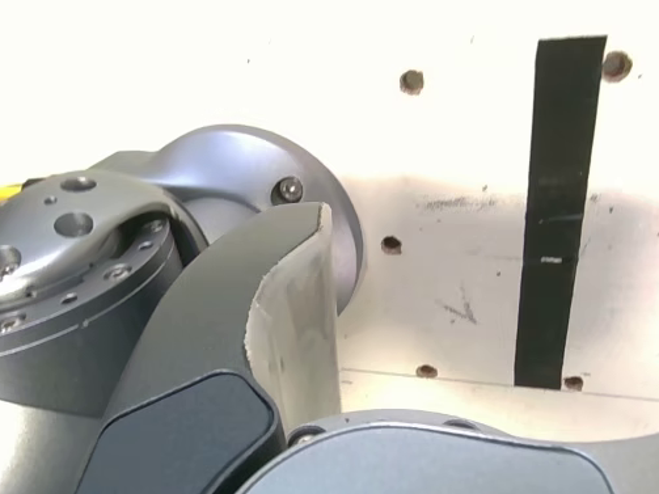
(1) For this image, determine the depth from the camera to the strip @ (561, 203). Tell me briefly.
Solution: The camera is separated from the strip @ (561, 203) by 8 in.
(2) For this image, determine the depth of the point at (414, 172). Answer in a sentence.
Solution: The camera is separated from the point at (414, 172) by 8 in.
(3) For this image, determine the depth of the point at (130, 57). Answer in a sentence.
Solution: The camera is separated from the point at (130, 57) by 8 in.
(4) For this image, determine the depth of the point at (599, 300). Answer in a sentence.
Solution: The camera is separated from the point at (599, 300) by 8 in.
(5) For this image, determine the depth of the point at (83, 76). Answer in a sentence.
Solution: The camera is separated from the point at (83, 76) by 8 in.
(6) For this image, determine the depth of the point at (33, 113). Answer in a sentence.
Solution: The camera is separated from the point at (33, 113) by 9 in.
